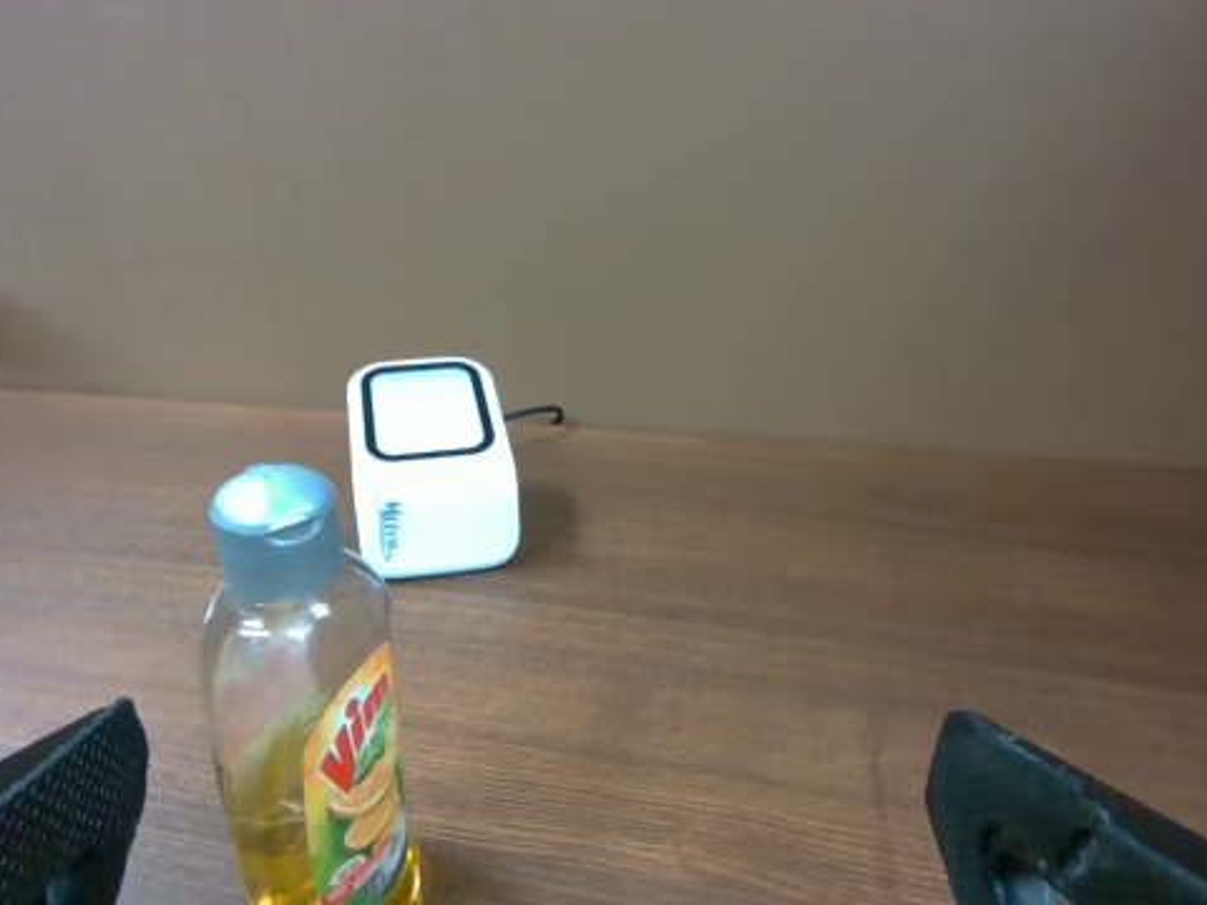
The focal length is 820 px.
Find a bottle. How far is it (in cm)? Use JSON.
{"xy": [303, 687], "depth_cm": 20.9}
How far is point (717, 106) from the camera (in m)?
0.525
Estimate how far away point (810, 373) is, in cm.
59.3
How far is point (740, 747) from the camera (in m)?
0.340
